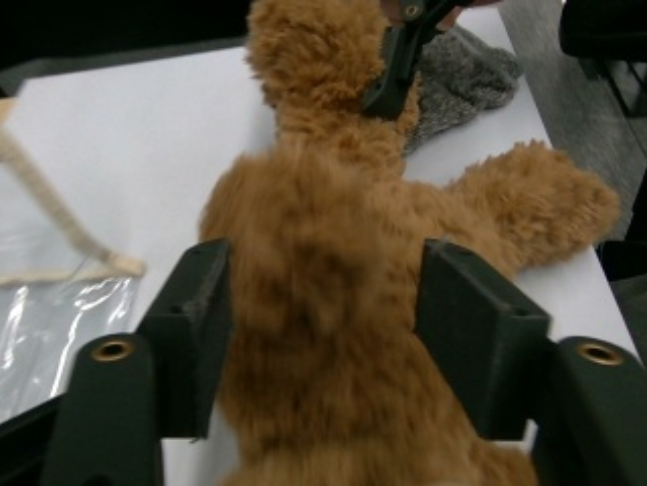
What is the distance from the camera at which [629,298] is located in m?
0.378

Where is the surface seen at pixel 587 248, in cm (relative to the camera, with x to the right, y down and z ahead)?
(14.8, 0.3, 25.9)

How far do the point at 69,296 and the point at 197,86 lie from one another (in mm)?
230

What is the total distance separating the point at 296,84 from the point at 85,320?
0.216 metres

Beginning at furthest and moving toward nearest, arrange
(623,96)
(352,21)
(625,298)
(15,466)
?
(623,96) → (625,298) → (352,21) → (15,466)

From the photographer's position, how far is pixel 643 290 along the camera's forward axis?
382mm

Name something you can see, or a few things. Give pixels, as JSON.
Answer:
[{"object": "furry limb", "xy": [324, 274]}]

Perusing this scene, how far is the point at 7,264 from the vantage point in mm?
326

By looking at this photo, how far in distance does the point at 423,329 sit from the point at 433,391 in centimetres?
7.0

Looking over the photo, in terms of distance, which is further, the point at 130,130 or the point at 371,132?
the point at 130,130

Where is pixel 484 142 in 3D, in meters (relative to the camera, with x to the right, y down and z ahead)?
(0.119, -0.075, 0.337)

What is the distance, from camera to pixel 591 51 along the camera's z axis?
14.15 inches

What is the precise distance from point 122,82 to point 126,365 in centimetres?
45.5

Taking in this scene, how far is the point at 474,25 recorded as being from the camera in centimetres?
40.9

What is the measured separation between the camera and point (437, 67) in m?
0.343

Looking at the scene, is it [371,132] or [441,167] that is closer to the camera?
[371,132]

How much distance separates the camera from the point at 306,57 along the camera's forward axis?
21.2 cm

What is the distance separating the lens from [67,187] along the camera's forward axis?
1.193 feet
